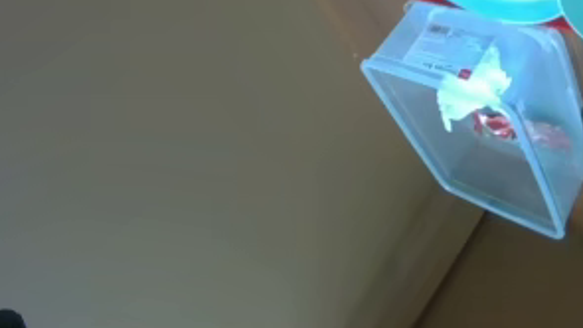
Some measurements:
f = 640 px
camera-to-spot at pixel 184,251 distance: 32.4in
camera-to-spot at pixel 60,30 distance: 24.7in
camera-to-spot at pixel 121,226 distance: 29.5in
